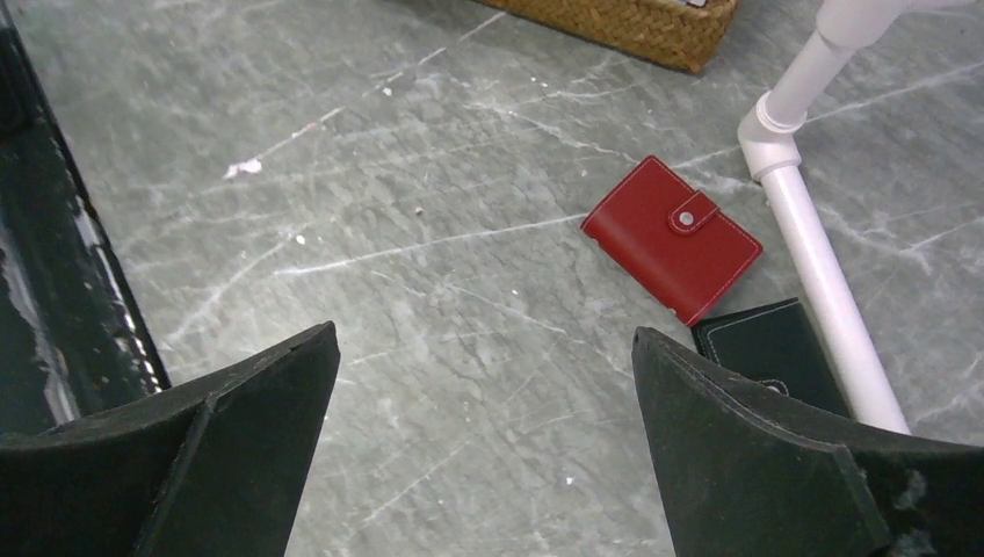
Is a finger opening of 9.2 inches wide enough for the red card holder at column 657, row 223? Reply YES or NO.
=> YES
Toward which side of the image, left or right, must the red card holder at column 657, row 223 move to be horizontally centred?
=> left
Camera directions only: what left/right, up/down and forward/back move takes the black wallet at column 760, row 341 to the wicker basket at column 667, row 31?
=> 1.9 inches to the left, then 8.9 inches up, then 1.6 inches forward
